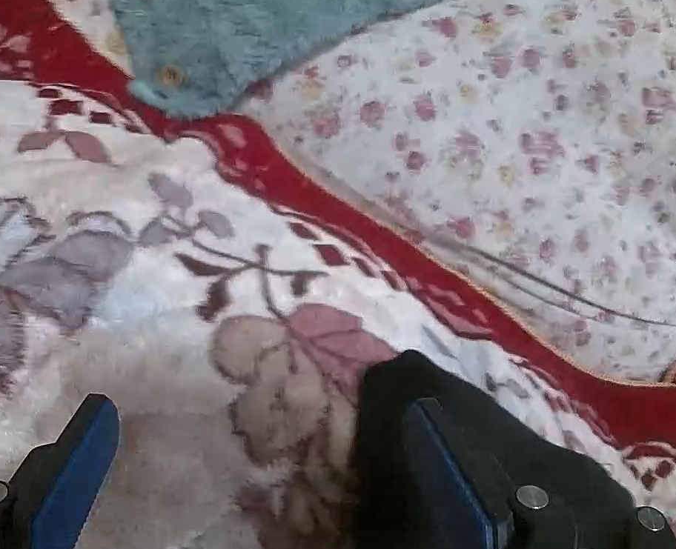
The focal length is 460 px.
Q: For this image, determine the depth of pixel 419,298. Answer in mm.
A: 395
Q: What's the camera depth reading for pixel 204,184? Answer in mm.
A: 313
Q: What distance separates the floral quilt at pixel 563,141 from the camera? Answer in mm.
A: 512
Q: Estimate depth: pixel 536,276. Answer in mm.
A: 520
